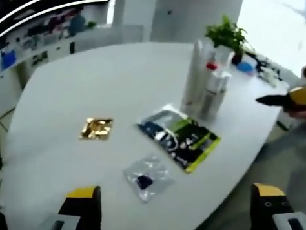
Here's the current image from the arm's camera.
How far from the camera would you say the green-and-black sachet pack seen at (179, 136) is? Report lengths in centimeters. Estimated at 27.0cm.
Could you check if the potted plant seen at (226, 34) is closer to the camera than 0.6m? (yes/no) no
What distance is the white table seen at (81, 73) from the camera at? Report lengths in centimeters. It's roughly 52.0cm from the lens.
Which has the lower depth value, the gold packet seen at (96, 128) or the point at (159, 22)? The gold packet seen at (96, 128) is closer.
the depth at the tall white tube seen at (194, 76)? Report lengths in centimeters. Roughly 27.0cm.
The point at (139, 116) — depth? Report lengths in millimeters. About 316mm from the camera.
